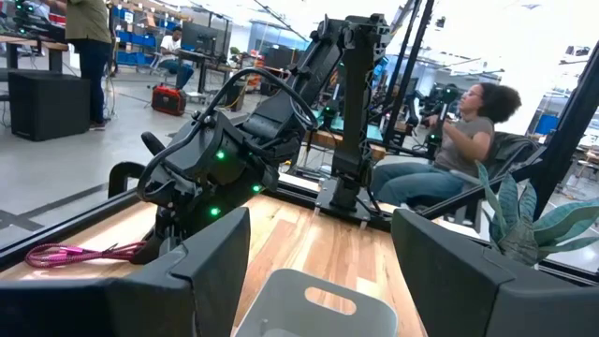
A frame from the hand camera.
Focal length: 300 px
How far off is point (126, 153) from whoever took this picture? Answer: 284.5 cm.
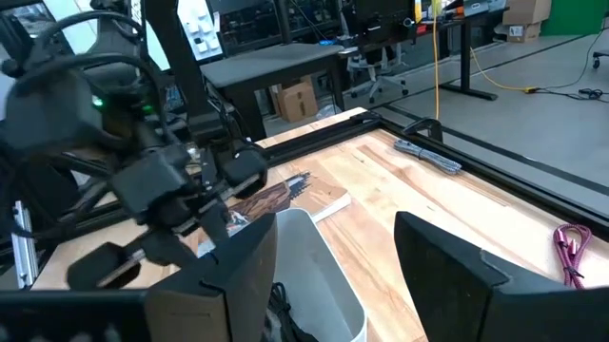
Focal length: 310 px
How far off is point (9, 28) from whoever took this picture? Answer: 257.0 cm.
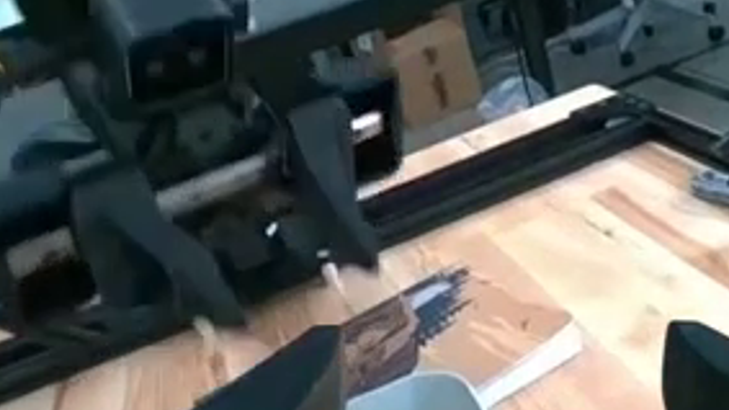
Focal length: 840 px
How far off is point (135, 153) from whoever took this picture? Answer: 33.5 cm.
